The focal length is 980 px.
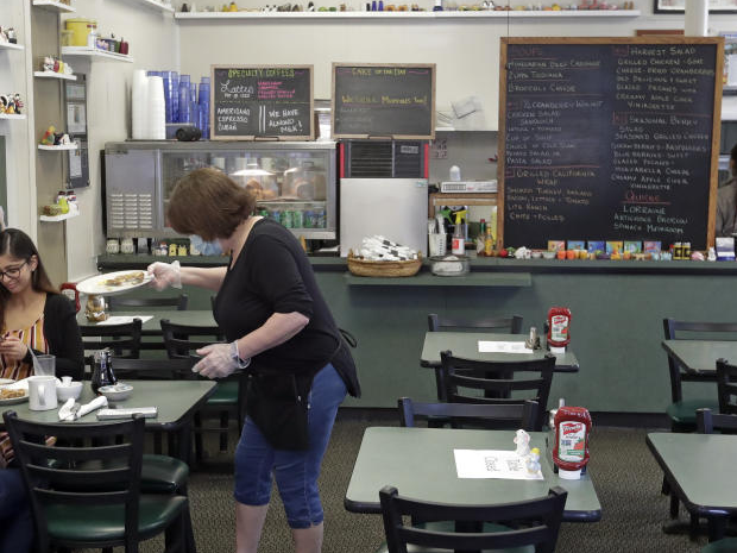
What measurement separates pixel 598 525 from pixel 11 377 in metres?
2.62

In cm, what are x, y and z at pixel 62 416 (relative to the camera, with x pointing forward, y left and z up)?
(316, 100, -46)

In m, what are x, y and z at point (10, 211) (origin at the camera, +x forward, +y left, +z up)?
(4.90, 1.82, 0.33)

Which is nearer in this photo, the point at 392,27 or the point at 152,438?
the point at 152,438

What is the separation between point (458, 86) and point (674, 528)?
16.7ft

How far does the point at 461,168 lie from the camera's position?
28.3 ft

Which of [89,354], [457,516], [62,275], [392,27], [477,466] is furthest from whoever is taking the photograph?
[392,27]

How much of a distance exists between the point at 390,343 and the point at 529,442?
117 inches

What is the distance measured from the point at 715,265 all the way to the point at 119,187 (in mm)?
3657

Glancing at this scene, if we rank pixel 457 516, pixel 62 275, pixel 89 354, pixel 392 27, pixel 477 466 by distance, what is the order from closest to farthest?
1. pixel 457 516
2. pixel 477 466
3. pixel 89 354
4. pixel 62 275
5. pixel 392 27

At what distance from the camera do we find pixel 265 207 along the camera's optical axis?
613cm

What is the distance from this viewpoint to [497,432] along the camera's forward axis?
3.22 m

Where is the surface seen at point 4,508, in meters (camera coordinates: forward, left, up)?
(3.01, 1.13, -0.72)

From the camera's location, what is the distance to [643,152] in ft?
19.4

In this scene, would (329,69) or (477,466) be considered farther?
(329,69)

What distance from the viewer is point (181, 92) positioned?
6791 mm

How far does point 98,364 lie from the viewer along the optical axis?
3.56m

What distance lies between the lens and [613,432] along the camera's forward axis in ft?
19.3

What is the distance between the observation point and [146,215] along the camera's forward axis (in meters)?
6.16

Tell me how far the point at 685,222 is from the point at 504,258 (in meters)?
1.11

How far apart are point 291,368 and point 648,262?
3.26 m

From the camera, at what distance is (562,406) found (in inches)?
113

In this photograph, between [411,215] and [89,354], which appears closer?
[89,354]
